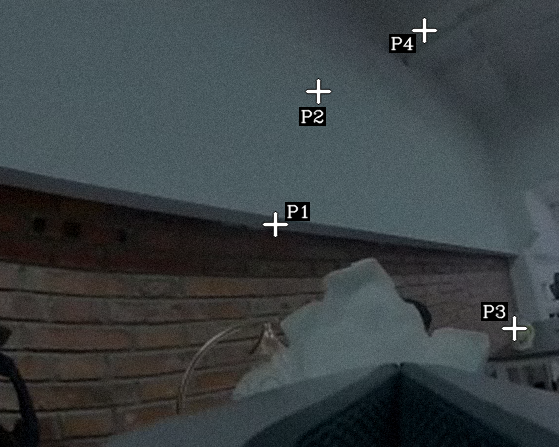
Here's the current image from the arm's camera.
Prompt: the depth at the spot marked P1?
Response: Around 0.876m

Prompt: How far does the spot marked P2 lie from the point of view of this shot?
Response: Around 1.113m

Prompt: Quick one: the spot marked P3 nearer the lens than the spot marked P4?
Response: Yep

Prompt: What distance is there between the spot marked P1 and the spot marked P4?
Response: Around 1.625m

